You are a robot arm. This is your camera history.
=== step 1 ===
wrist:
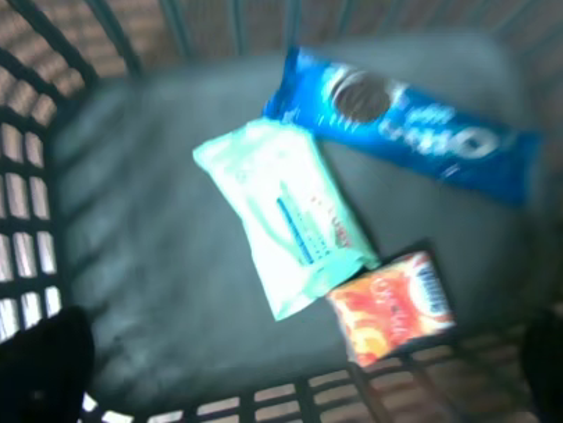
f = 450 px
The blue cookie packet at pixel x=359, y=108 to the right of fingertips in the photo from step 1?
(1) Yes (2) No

1

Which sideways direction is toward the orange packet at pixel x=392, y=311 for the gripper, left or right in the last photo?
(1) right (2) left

1

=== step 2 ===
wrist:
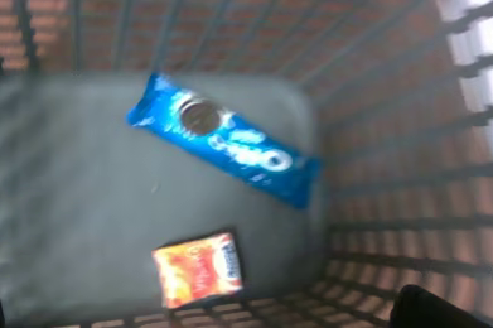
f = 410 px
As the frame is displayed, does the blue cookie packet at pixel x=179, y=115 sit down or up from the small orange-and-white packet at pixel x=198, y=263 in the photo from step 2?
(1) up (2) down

1

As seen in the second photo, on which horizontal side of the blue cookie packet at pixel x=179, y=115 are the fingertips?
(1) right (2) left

1

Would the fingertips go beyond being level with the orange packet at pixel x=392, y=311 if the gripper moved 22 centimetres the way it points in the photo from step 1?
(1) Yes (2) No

1

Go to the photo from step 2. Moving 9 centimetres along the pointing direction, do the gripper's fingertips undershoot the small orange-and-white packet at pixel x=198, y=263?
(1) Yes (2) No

1

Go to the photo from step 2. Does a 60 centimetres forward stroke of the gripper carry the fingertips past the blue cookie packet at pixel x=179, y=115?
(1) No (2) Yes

2

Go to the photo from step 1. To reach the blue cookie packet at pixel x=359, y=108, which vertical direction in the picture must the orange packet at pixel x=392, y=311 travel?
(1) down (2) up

2

